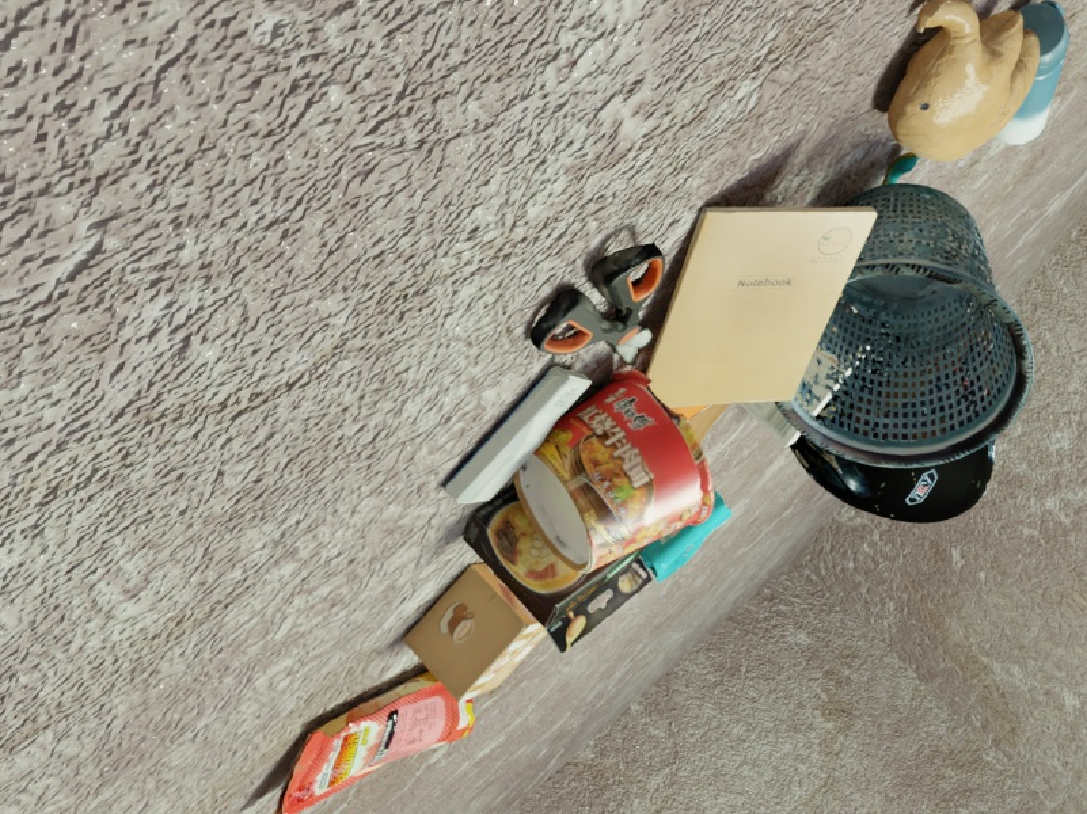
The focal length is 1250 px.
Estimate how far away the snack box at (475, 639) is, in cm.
111.8
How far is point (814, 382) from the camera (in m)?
1.368
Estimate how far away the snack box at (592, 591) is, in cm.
101.9
